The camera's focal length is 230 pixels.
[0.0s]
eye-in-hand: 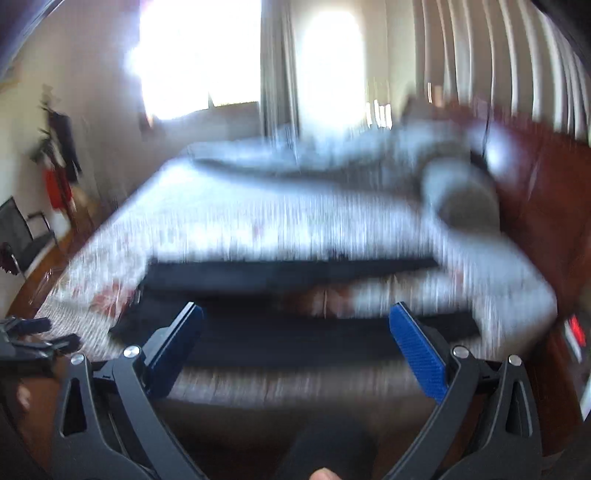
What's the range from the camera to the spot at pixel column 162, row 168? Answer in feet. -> approx. 7.1 feet
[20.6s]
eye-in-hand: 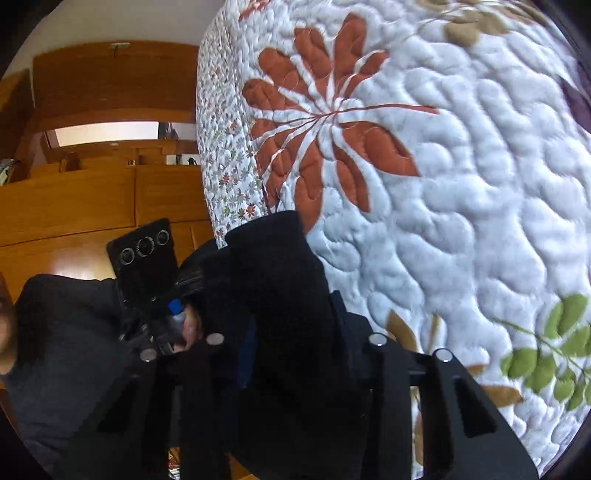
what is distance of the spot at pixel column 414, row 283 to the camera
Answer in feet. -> approx. 0.3 feet
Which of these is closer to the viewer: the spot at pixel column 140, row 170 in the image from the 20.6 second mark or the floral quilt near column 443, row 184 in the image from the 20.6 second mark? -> the floral quilt near column 443, row 184 in the image from the 20.6 second mark
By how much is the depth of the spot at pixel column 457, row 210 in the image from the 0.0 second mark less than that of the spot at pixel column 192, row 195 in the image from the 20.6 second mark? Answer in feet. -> 1.1 feet
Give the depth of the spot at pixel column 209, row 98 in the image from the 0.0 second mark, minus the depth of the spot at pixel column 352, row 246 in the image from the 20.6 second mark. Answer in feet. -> 6.0 feet
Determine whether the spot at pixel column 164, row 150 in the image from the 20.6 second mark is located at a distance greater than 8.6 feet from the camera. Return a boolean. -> false
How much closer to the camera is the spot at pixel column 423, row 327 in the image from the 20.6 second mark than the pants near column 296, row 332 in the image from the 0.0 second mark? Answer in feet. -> 1.2 feet
